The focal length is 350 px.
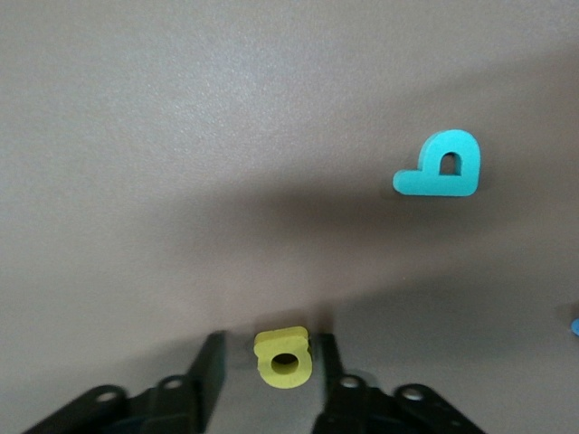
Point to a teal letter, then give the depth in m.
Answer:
(441, 165), 0.140 m

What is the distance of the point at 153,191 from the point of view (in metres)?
0.144

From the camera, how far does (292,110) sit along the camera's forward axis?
0.452 ft

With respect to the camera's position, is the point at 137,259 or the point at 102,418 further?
the point at 137,259

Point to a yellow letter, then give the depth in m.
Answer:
(282, 358), 0.158 m

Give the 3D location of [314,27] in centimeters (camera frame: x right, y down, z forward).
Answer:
(0.8, -7.3, 13.2)

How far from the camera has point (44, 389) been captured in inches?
6.40

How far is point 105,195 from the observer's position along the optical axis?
145 mm

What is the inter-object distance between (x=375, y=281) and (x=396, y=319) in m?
0.020

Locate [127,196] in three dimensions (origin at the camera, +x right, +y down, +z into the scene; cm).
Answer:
(-6.9, -1.0, 14.5)

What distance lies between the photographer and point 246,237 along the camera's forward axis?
14.8cm

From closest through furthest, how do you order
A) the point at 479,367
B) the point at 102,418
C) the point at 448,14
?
the point at 102,418 → the point at 448,14 → the point at 479,367

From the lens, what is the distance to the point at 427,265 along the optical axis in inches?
5.89

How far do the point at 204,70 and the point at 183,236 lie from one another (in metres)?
0.067

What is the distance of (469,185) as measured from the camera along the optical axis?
0.136 m

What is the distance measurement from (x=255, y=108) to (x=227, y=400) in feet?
0.430

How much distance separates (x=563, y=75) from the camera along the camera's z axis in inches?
5.30

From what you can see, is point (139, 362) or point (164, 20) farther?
point (139, 362)

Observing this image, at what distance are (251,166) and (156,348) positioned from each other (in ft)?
0.305
